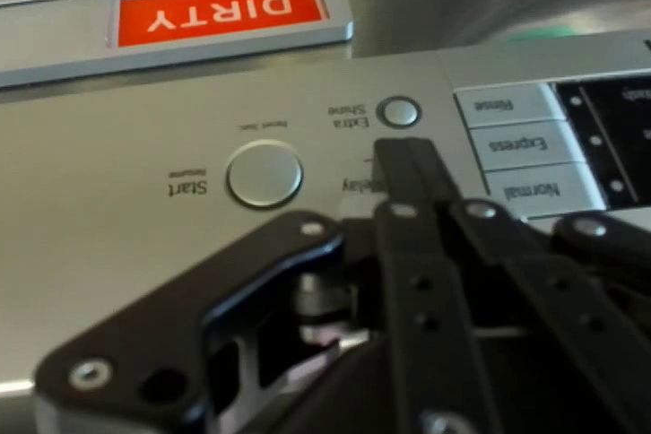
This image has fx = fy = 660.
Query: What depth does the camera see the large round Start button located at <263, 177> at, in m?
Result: Estimated at 0.183 m.
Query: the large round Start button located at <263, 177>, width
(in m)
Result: Approximately 0.021 m.
